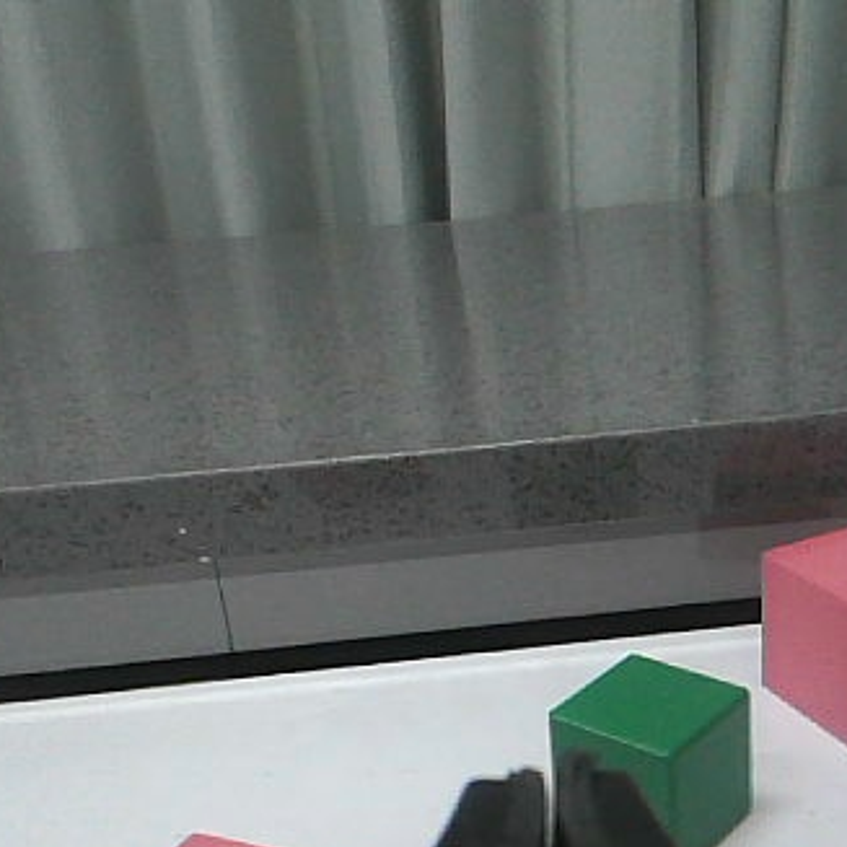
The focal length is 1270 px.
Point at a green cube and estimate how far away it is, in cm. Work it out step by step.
Pixel: (661, 723)
Edges: (585, 685), (751, 797)
Span in pixels = √((751 − 585)² + (797 − 685)²) = 200 px
Real span ≈ 6.7 cm
Depth = focal length × real span / span in pixels = 1270 × 6.7 / 200 = 42.5 cm
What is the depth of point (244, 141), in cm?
109.8
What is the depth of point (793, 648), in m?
0.487
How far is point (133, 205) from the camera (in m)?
1.136
